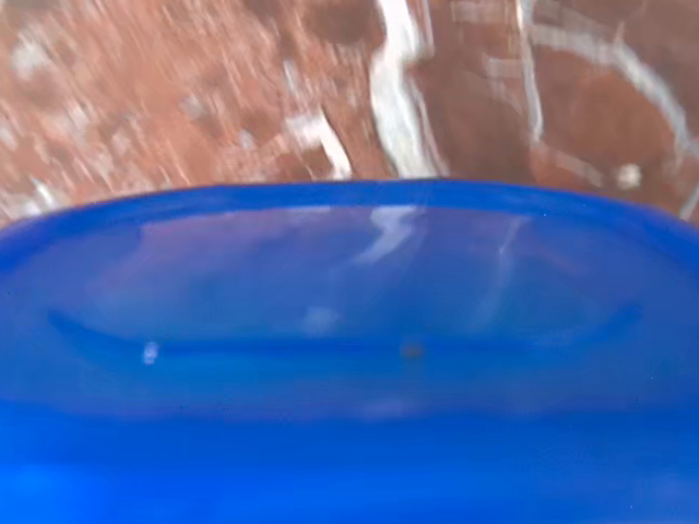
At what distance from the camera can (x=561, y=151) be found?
0.16 m

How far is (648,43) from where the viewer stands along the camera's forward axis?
16.3cm

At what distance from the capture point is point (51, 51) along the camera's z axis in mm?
182

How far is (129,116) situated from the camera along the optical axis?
0.18 m

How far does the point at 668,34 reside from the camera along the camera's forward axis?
16.3 centimetres

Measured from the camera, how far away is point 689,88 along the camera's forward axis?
162 mm
